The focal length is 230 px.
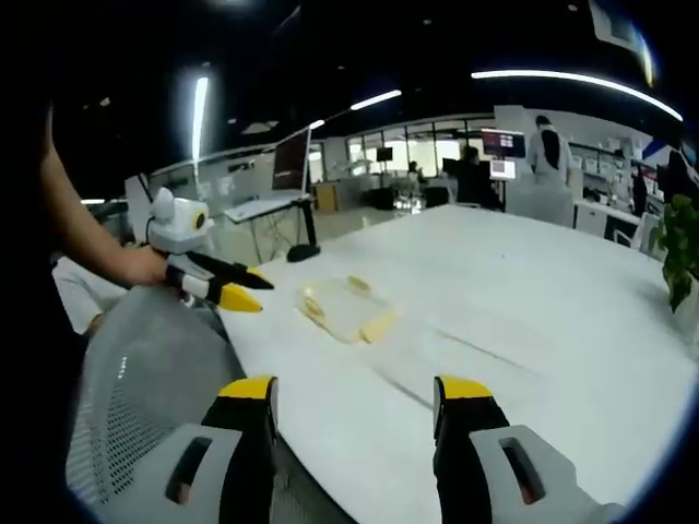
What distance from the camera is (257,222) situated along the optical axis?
3.317 ft

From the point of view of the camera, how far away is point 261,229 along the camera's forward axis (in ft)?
3.362

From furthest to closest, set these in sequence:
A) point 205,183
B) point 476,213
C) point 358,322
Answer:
point 205,183
point 476,213
point 358,322

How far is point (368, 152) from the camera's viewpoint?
17.859 feet

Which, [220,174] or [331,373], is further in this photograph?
[220,174]

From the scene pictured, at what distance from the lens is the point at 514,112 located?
3420 millimetres

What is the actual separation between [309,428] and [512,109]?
6.271 metres

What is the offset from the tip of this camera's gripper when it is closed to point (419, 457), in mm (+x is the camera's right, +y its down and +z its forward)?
(49, 118, 26)

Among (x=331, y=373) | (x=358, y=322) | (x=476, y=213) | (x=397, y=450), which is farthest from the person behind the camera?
(x=476, y=213)

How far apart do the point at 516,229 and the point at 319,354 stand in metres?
0.827

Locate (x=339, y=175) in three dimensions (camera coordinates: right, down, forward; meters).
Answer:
(-0.370, -2.353, 5.417)

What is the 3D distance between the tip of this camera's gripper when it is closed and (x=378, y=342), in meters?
0.190

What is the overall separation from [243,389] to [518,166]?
13.243 ft

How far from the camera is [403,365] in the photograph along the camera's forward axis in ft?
0.877

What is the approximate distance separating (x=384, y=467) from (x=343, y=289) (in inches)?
13.35

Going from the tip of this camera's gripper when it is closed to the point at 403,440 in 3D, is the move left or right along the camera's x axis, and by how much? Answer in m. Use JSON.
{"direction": "right", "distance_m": 0.036}

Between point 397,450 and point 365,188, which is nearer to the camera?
point 397,450

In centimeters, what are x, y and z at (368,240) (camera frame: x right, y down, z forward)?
(4.6, -9.2, 72.5)

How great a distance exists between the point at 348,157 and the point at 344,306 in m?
5.990

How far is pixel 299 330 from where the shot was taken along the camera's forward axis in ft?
1.147

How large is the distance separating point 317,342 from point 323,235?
3.473 m

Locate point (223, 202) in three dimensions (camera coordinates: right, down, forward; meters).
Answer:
(-3.115, -1.606, 4.729)

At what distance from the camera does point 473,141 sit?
4.485 metres

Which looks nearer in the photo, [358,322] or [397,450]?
[397,450]

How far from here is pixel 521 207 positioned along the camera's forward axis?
1.145 metres

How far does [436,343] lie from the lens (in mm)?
293

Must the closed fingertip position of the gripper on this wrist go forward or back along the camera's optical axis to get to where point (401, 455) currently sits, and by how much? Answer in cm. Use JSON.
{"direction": "forward", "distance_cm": 3.2}
